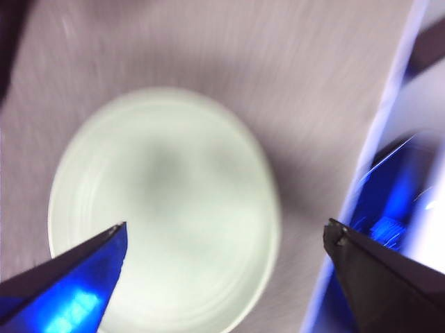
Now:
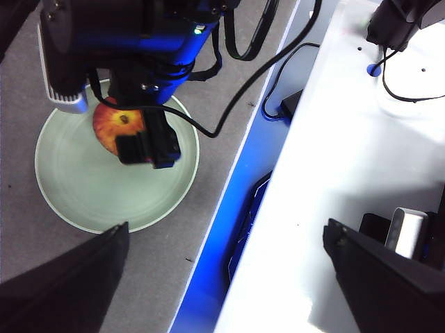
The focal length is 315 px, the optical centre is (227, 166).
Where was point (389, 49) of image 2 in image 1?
out of view
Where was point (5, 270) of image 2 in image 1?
out of view
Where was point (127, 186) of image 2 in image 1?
[176, 265]
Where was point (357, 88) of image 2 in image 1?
out of view
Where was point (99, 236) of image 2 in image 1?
on the gripper
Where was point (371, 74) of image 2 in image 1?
out of view
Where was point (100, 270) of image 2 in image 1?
on the gripper
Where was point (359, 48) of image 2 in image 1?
out of view
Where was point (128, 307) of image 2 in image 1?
out of view
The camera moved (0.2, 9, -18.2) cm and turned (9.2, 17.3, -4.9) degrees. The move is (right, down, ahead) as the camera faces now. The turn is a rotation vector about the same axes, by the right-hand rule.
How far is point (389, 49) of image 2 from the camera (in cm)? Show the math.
Same point in image 1: out of view, so can't triangulate
Estimated depth ≈ 44.3 cm
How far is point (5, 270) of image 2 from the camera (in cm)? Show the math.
Same point in image 1: out of view, so can't triangulate
Estimated depth ≈ 38.7 cm
